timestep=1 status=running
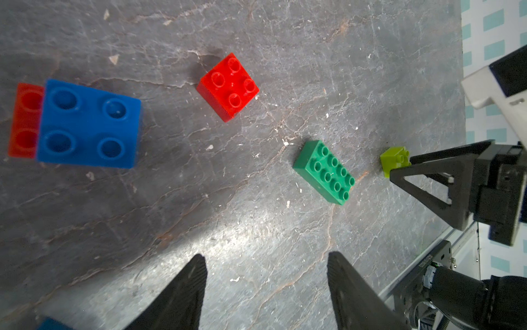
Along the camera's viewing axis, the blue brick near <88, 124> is 7.9 cm out.
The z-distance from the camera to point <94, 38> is 10.8 cm.
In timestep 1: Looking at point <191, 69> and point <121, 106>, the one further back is point <191, 69>.
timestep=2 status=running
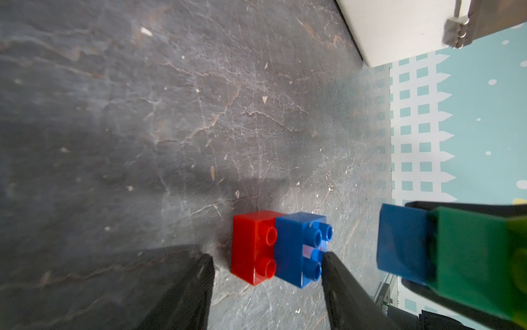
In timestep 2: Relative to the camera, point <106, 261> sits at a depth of 6.7 cm.
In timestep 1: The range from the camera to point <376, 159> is 25.4 cm.
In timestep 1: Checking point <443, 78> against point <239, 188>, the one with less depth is point <239, 188>.
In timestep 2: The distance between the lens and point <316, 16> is 20.8 cm.
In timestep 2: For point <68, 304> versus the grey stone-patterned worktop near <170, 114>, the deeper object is the grey stone-patterned worktop near <170, 114>.
